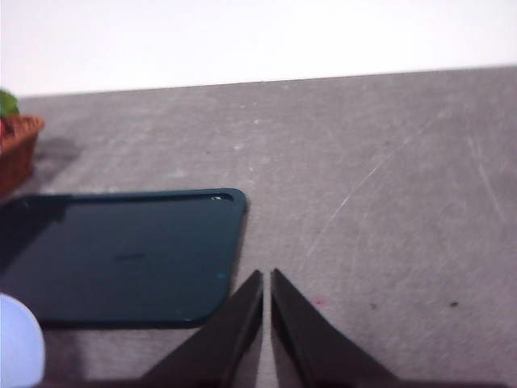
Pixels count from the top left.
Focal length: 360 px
Operator: Looking at the image, does the black tray near x=120, y=255 sit to the right of the end effector? Yes or no?
Robot: no
Operator: Along the approach direction, how far must the gripper still advance to reach the black tray near x=120, y=255?
Robot: 0.172 meters
